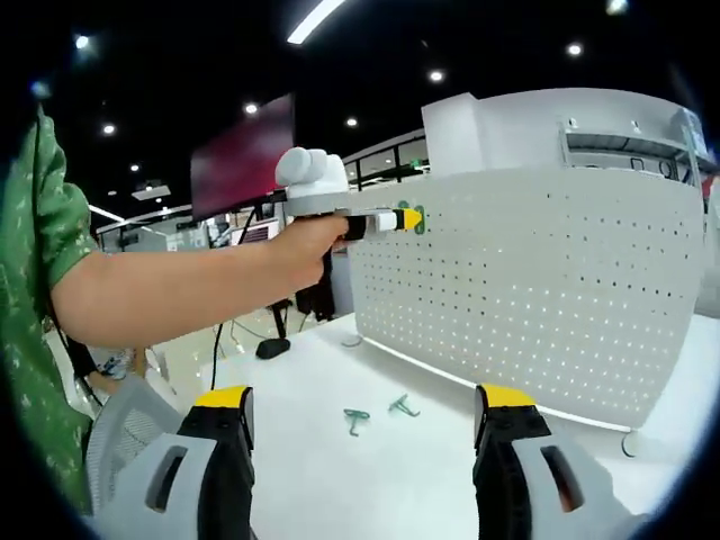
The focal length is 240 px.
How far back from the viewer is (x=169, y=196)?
4076 mm

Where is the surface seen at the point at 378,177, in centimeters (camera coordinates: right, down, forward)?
(27.8, -194.5, 427.3)

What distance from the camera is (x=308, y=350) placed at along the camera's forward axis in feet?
1.921

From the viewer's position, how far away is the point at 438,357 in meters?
0.436

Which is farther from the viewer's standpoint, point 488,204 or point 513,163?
point 513,163

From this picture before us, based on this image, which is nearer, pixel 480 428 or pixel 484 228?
pixel 480 428

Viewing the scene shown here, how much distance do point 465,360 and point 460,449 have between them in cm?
17.0

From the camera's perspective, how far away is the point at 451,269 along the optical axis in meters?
0.375

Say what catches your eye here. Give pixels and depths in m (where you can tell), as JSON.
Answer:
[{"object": "mounted green hook", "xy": [419, 228]}, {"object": "white table", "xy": [372, 473], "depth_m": 0.236}]

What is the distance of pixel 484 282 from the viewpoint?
1.093 feet

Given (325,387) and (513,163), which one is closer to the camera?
(325,387)

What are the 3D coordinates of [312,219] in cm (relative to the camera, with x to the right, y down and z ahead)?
(-5.3, -6.0, 23.6)

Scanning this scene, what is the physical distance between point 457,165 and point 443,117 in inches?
26.01

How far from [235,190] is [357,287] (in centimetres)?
56.1

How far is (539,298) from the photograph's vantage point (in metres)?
0.265

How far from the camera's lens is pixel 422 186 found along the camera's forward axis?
0.377m

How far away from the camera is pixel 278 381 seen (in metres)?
0.452

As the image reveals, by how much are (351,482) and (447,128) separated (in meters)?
3.035
